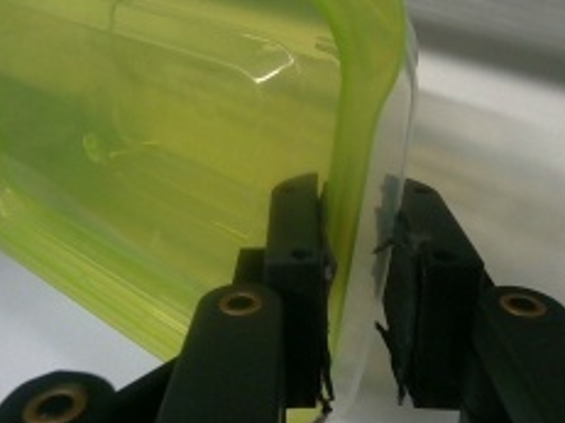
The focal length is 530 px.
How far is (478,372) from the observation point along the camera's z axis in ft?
0.24

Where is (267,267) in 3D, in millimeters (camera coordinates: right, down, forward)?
(-2, 8, 76)

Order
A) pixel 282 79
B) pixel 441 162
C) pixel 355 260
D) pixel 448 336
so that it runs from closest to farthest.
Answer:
pixel 448 336 → pixel 355 260 → pixel 282 79 → pixel 441 162

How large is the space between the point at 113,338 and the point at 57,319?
0.089 feet

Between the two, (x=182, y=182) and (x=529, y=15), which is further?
(x=529, y=15)

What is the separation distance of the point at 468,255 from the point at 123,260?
12.4 centimetres

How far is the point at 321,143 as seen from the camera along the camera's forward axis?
0.12 meters

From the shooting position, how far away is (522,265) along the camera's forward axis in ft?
0.51

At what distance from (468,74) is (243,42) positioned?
96 millimetres

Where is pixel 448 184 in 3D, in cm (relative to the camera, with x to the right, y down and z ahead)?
(5.5, -0.9, 17.3)

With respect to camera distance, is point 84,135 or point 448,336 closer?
point 448,336

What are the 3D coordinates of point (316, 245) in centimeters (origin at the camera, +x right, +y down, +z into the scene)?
(0.5, 0.5, 8.1)

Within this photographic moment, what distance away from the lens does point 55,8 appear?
15.8cm

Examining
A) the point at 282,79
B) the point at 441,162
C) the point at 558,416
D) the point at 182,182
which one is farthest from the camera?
the point at 441,162

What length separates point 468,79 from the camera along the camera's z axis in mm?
189

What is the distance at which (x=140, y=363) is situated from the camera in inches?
7.43

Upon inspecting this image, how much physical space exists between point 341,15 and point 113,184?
3.94 inches

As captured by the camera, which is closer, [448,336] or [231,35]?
[448,336]

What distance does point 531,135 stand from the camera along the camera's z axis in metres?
0.17

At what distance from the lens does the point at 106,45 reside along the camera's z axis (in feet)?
0.51

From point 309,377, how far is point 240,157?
7.9 cm

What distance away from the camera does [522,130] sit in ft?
0.57
